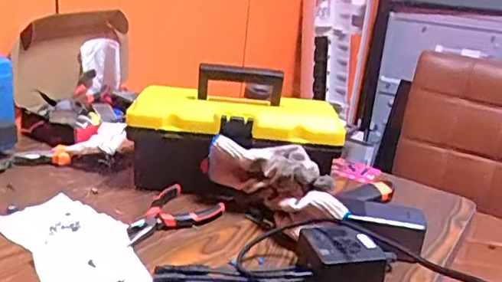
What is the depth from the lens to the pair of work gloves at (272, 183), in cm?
69.3
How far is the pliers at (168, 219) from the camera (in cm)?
70.3
